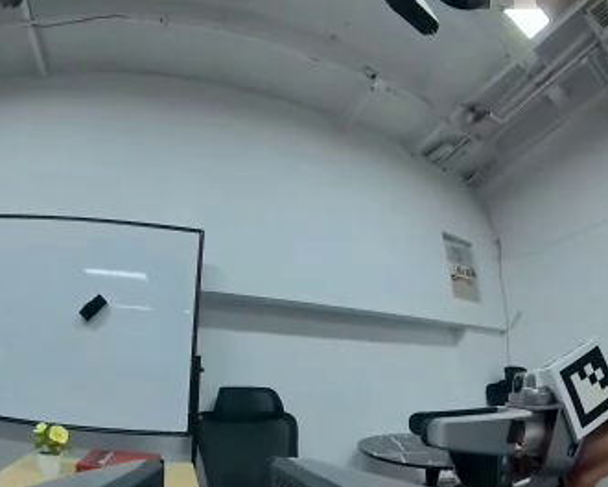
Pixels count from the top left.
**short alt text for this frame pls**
Wrist-camera view of a white-walled office with a whiteboard

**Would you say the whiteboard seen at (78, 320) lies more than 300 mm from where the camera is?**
Yes.

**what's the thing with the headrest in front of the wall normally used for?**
It's an office chair, used for sitting at a desk.

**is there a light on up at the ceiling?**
Yes, there's a bright light on at the top right.

